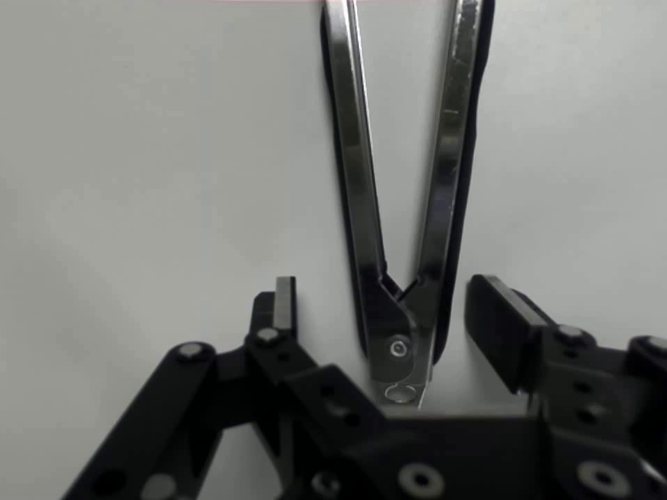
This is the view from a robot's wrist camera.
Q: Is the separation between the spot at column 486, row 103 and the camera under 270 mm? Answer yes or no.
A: Yes
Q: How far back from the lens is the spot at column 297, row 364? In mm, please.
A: Around 111 mm.
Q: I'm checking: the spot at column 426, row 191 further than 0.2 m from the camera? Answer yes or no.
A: No
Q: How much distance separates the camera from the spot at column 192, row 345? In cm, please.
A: Depth: 11.7 cm.
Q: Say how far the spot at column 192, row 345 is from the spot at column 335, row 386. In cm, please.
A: I get 4.2 cm.
